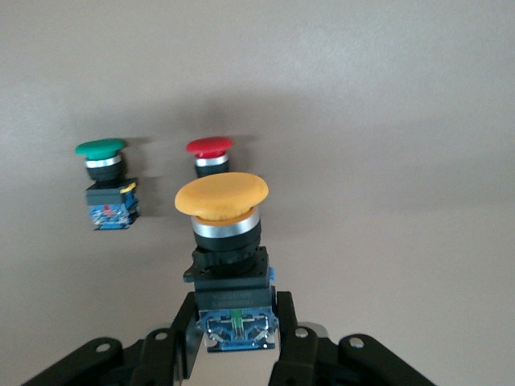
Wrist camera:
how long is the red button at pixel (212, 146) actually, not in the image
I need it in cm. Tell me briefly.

around 3.6 cm

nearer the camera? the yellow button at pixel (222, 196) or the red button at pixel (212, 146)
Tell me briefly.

The yellow button, it seems.

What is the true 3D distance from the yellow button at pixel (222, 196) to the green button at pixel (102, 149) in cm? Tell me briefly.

approx 17.5 cm

